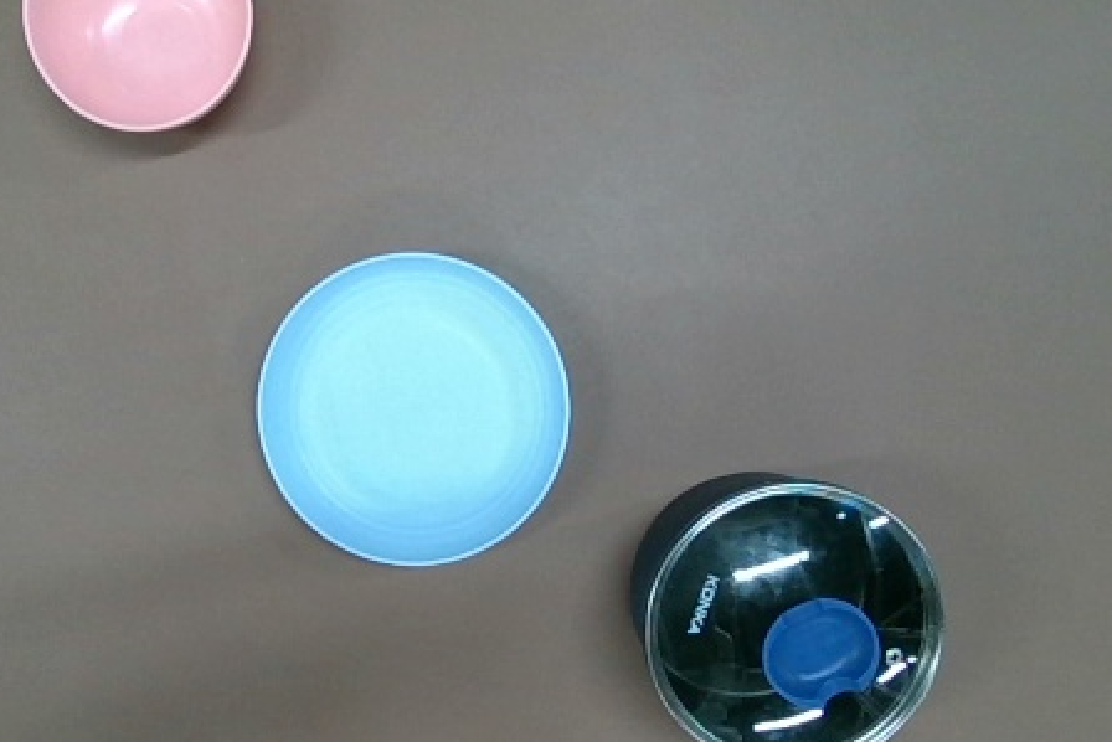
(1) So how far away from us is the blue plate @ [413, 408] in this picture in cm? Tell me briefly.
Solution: Measured from the camera, the blue plate @ [413, 408] is 63.1 centimeters away.
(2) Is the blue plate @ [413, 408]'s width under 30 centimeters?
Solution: Yes
